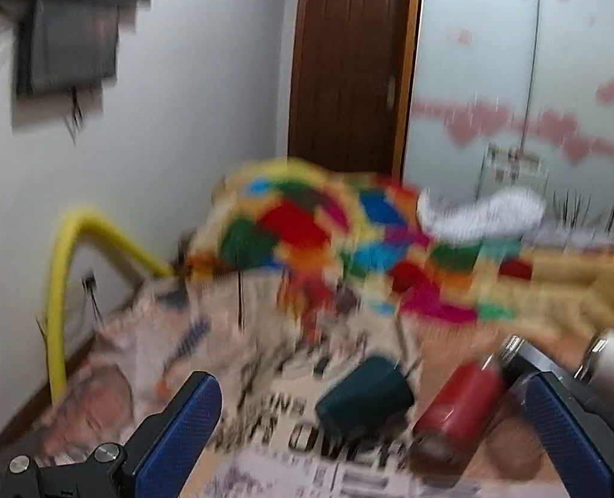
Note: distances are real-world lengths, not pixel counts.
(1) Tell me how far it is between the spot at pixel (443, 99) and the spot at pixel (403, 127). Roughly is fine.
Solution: approx. 0.3 m
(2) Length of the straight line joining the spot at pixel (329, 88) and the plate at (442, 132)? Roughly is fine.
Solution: not in the image
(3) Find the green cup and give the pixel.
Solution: (367, 403)
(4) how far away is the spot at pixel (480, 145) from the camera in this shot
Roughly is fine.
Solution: approx. 2.0 m
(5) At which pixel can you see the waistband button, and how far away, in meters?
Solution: no waistband button in this image
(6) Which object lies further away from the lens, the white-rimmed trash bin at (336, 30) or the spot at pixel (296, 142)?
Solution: no white-rimmed trash bin in view
